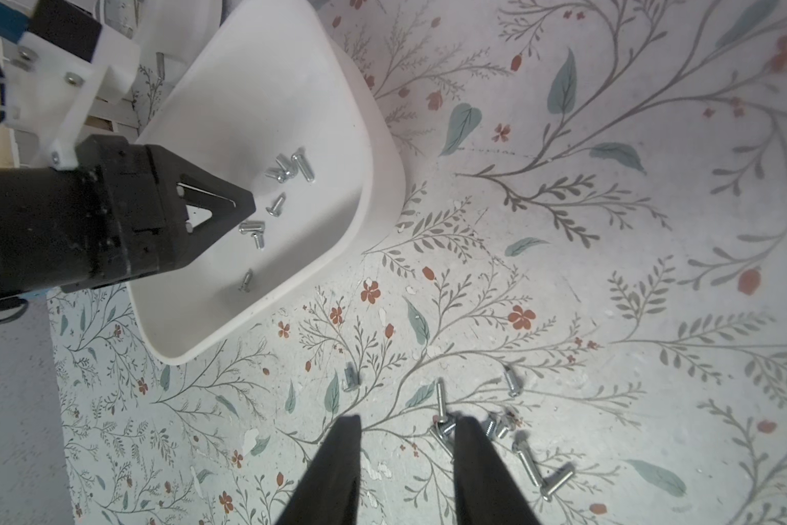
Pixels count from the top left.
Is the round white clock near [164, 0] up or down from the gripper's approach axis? Up.
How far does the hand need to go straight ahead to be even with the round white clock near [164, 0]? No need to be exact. About 10 in.
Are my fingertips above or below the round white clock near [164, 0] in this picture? Below.
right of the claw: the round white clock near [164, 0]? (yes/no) No.
